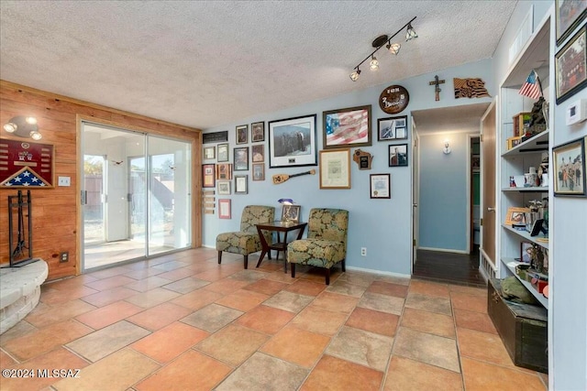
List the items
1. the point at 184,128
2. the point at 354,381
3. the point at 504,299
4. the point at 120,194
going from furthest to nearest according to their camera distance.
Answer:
the point at 184,128
the point at 120,194
the point at 504,299
the point at 354,381

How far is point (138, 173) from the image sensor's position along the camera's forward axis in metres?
4.67

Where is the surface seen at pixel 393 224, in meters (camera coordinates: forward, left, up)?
(3.66, -1.35, -0.40)

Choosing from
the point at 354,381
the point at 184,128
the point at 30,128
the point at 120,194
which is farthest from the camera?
the point at 184,128

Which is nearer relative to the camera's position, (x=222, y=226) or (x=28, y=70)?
(x=28, y=70)

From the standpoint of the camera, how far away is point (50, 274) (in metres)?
3.46

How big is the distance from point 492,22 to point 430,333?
2.79 metres

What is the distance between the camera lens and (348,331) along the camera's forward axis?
7.30ft

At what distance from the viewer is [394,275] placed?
364cm

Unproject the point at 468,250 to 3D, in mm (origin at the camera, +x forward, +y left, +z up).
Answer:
(4832, -3135, -987)

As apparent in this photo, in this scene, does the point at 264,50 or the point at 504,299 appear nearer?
the point at 504,299

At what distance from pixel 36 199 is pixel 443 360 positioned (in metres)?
4.62

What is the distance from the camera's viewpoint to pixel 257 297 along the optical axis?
2957 millimetres

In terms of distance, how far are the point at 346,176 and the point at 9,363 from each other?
3.70m

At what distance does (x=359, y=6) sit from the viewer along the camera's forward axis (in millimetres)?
2109

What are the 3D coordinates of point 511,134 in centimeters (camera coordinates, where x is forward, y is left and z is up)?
(260, -210, 59)

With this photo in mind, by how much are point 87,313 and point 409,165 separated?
155 inches

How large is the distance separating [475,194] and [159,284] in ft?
18.6

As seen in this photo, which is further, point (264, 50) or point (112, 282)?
point (112, 282)

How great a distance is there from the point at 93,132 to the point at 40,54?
159cm

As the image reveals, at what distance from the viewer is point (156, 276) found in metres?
3.68

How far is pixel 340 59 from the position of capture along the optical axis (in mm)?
2922

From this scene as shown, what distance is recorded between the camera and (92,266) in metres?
3.96
